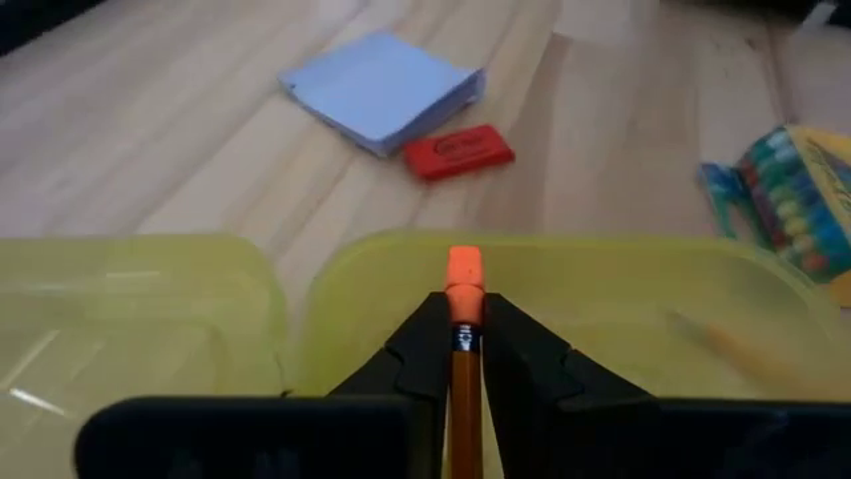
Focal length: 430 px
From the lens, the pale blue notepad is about 217 mm away.
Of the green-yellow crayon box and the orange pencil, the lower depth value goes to the orange pencil.
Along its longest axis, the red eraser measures 48 mm.
